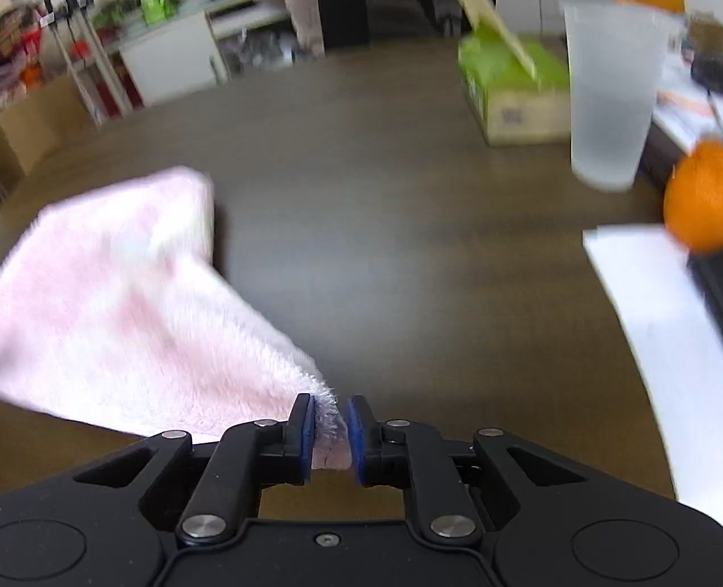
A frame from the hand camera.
I need to know if the spot at (417, 161) is closer than 20 cm to the camera. (Y/N)
N.
the cup at (611, 86) further than 40 cm from cam
(Y/N)
N.
Is the spot at (145, 392) nearer to the camera than the spot at (238, 31), or the other way round?
The spot at (145, 392).
Less than 17 cm from the camera: is that where the spot at (418, 146) is? (Y/N)
N.
Does the spot at (302, 543) or the spot at (276, 324) sit farther from the camera?
The spot at (276, 324).
is the camera less than 60 cm away from the spot at (108, 329)
(Y/N)
Y.
How far off is the spot at (276, 324) from the cup at (611, 86)? Give it in centimeters.
Roughly 27.8 cm.
